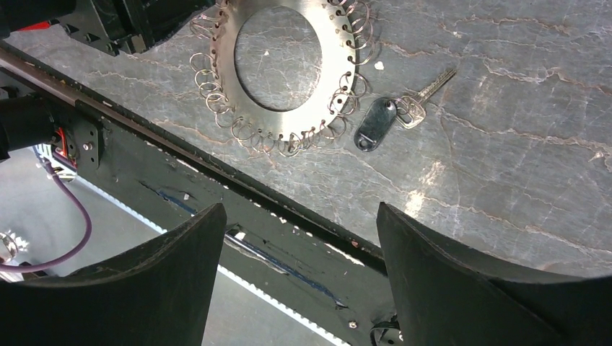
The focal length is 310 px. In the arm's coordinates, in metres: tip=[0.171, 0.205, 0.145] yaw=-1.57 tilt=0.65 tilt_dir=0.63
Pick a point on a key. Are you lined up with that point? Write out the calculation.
Key: at (415, 102)
Going straight down, the gripper lands at: (365, 142)
Offset right in the picture ≈ 0.036 m
Offset up in the picture ≈ 0.035 m
Picture right, in the arm's axes = (cos(yaw), sin(yaw)) = (cos(-1.57), sin(-1.57)) = (0.001, -1.000)
Picture up, in the arm's axes = (-sin(yaw), cos(yaw)) = (1.000, 0.001)
Move = offset right * picture right + offset up * picture up = 0.036 * (0.001, -1.000) + 0.035 * (1.000, 0.001) = (0.035, -0.036) m
New position = tip + move = (0.171, 0.205) + (0.035, -0.036) = (0.206, 0.169) m
Length of the move = sqrt(0.035^2 + (-0.036)^2) = 0.050 m
Lined up (within 0.02 m)? 0.050 >= 0.02, so no
